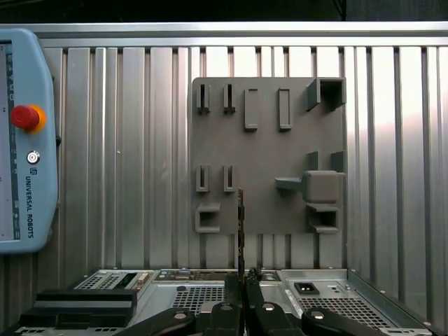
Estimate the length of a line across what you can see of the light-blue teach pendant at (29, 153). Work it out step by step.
Actual size ≈ 28.9 cm
Endpoints: (29, 30), (29, 252)
Size in the image = 252 − 30 = 222 px
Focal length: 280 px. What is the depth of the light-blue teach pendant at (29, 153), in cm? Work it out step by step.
Depth = focal length × actual size / size in the image = 280 × 28.9 / 222 = 36.5 cm
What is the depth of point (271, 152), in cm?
38.3
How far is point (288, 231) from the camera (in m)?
0.38
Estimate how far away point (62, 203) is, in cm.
39.0
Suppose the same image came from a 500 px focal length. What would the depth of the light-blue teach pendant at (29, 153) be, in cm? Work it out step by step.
Depth = focal length × actual size / size in the image = 500 × 28.9 / 222 = 65.1 cm
